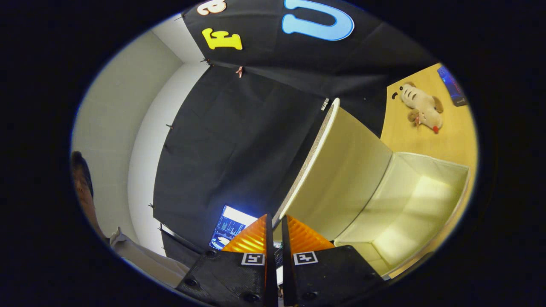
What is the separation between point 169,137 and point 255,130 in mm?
847

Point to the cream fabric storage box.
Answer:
(431, 168)

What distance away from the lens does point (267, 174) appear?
3.117ft

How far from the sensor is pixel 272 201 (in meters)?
0.94

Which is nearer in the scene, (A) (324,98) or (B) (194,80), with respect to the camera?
(A) (324,98)

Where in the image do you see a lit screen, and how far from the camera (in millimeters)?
(228,228), 752 millimeters

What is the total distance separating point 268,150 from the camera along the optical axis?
95.9 centimetres

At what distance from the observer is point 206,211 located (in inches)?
37.20

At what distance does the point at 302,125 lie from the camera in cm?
95.6

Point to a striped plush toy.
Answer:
(421, 107)

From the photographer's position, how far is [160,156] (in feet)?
3.24

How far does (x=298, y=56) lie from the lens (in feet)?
2.08

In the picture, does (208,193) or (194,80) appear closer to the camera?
(208,193)

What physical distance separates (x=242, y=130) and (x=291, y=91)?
1.719 feet

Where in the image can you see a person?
(88, 192)

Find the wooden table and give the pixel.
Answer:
[454, 142]

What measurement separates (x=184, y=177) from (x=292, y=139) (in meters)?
0.93

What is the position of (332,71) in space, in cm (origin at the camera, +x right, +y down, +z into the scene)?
(35.7, -63.9, 67.2)

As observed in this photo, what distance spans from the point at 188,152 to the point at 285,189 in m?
0.83

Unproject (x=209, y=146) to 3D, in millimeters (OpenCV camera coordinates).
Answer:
(-513, -114, 977)

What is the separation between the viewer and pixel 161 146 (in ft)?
3.44
